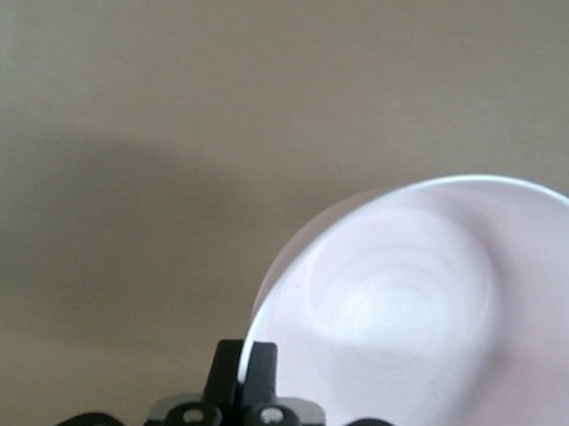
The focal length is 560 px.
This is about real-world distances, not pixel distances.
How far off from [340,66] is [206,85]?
0.081 m

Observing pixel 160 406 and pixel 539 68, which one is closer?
pixel 160 406

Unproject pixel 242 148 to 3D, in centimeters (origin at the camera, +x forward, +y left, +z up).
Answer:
(33.0, 2.5, 3.8)

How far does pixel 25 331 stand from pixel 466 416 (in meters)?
0.249

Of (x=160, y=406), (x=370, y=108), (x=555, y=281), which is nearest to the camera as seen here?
(x=160, y=406)

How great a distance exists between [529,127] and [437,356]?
0.222 meters

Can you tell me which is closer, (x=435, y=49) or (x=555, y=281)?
(x=555, y=281)

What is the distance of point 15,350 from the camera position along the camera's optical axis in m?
0.326

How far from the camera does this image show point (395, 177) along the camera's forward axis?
1.147ft

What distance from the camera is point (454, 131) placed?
351mm

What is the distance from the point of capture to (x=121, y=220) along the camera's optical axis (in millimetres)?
325

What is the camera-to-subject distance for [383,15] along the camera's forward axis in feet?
1.089

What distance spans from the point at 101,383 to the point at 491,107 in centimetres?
29.6

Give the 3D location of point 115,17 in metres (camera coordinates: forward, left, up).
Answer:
(0.307, 0.095, 0.110)

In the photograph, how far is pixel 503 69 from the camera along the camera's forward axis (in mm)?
351

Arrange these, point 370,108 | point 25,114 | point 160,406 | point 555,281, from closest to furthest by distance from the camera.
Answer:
point 160,406, point 555,281, point 25,114, point 370,108

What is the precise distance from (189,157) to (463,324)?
190mm

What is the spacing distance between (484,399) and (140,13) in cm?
25.8

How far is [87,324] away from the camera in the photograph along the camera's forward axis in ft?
1.085

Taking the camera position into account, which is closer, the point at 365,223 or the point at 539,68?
the point at 365,223

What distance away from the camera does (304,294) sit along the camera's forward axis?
0.184 metres

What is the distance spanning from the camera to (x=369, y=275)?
0.608 feet

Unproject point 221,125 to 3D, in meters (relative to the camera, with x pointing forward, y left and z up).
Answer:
(0.326, 0.037, 0.051)
